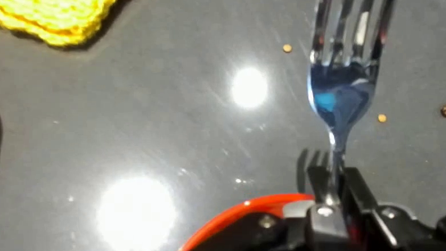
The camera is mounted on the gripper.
<question>Camera-to-spot at 201,64 range? Report lengths in metres. Format: JSON</question>
<answer>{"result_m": 0.279}</answer>
<question>Compute the depth of the spot at 403,90 in camera coordinates. Report lengths in metres. Format: JSON</question>
<answer>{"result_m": 0.282}</answer>
<question>What's the distance from my viewpoint to the metal fork located at 342,91? Report lengths in metres. Format: JSON</question>
<answer>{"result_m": 0.150}</answer>
<question>Is the gap between the camera and the spot at 164,244 smaller than 0.12 m? Format: JSON</question>
<answer>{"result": false}</answer>
<question>What is the distance between the spot at 36,246 and the metal fork located at 342,91, measured point to point? Report lengths in metres. Format: JSON</question>
<answer>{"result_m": 0.188}</answer>
<question>Could you estimate how far the spot at 326,60 is from the camera? Report lengths in metres. Format: JSON</question>
<answer>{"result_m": 0.147}</answer>
